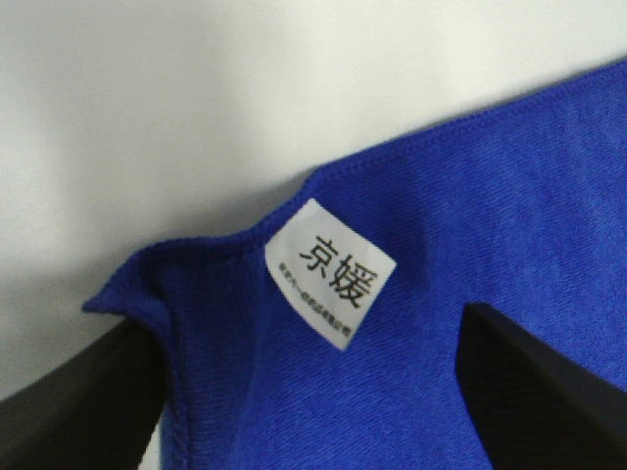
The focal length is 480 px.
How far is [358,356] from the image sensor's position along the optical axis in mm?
145

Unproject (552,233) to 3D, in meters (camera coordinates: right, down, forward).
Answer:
(0.082, 0.007, 0.167)

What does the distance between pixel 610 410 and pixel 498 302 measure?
0.089 m

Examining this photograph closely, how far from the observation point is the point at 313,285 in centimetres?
13.0

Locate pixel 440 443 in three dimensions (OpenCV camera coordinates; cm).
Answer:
(4.2, 7.5, 16.0)

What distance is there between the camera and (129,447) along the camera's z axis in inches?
3.84

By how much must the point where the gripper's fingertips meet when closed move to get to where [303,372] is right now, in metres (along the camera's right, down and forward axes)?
(-0.002, 0.013, 0.017)

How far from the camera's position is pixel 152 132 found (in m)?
0.122

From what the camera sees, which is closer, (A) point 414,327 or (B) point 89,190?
(B) point 89,190

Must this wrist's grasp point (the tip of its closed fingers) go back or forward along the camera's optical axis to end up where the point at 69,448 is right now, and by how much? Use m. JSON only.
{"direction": "back", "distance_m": 0.048}

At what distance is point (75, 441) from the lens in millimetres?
75

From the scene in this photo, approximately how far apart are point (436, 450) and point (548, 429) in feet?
0.290

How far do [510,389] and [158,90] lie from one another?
0.104 m

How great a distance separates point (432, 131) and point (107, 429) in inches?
4.51

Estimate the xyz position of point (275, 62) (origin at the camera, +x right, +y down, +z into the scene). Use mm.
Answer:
(-10, -41, 131)

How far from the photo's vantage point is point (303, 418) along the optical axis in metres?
0.139

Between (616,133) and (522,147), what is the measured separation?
0.131 ft

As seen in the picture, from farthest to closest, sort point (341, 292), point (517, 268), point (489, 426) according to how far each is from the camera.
point (517, 268) → point (341, 292) → point (489, 426)

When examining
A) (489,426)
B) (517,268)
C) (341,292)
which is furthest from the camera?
(517,268)

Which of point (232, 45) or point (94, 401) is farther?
point (232, 45)

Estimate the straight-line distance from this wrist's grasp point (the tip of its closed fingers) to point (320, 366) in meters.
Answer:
0.023

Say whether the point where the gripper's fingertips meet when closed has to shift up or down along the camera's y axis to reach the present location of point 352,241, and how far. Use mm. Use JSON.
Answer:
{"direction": "up", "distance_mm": 24}

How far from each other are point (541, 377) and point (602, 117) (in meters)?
0.122

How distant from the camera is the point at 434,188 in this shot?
14.9 cm

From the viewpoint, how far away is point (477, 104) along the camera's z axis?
15.7 cm

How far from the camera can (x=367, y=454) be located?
14.9cm

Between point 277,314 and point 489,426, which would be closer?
point 489,426
